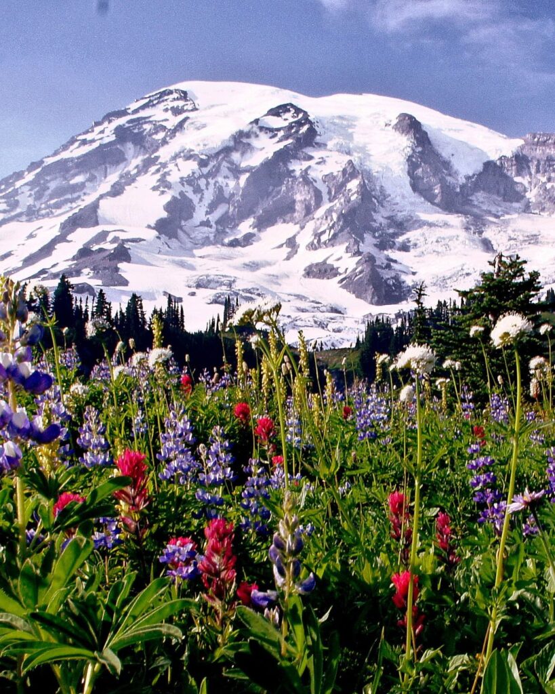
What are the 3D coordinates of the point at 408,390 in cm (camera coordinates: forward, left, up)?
(533, -131, -43)

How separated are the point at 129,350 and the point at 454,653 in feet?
111

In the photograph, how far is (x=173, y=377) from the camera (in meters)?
7.77

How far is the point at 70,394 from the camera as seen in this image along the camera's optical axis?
21.7ft

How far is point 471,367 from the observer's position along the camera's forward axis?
26.5m

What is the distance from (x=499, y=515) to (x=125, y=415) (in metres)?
3.74

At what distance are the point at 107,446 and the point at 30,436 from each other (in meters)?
3.68

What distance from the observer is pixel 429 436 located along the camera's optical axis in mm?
5738

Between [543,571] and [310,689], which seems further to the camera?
[543,571]

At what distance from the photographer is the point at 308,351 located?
7043 millimetres

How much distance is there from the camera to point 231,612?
1.93 meters

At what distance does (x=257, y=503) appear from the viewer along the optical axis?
10.9ft

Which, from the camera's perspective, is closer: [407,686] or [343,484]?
[407,686]

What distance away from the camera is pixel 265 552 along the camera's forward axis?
3.08 m

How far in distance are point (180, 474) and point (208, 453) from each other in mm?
538

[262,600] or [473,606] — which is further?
[473,606]

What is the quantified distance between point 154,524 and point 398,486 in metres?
2.74

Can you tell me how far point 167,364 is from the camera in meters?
9.61

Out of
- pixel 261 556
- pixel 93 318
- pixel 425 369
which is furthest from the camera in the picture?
pixel 93 318

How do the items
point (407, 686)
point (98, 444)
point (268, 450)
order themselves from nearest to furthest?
point (407, 686), point (98, 444), point (268, 450)

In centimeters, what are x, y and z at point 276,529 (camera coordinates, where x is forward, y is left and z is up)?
(327, 0, -112)

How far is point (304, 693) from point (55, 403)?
143 inches

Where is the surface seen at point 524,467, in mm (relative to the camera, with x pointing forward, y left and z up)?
(5105, -2369, -1152)
